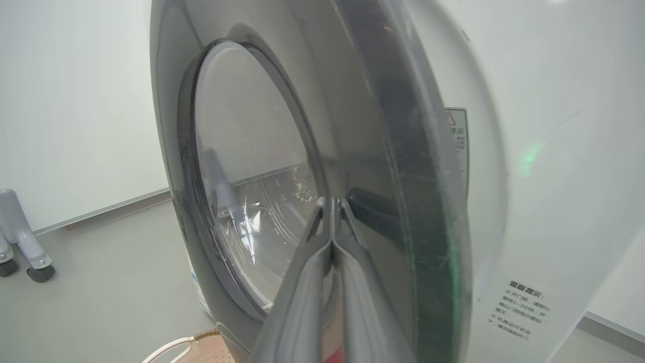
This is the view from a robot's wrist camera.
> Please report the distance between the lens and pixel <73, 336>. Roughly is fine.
53 cm
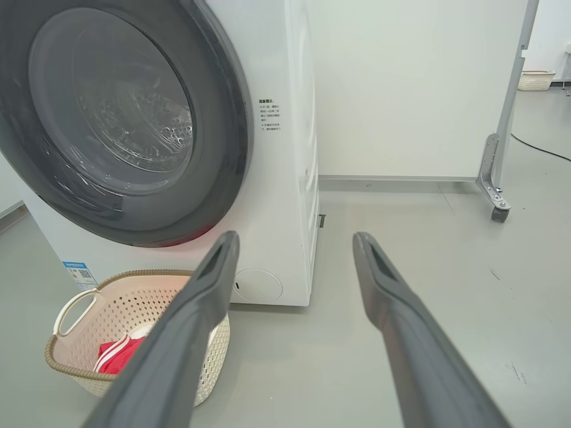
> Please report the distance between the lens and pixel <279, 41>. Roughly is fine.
39 cm
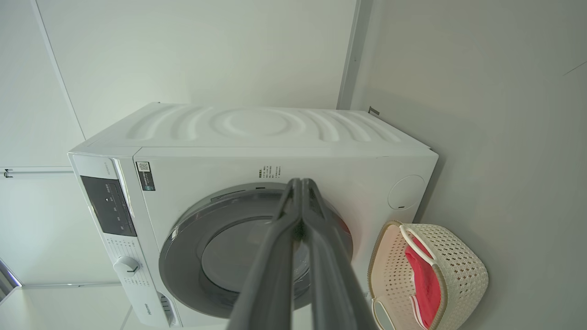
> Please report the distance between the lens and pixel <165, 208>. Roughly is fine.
44 cm
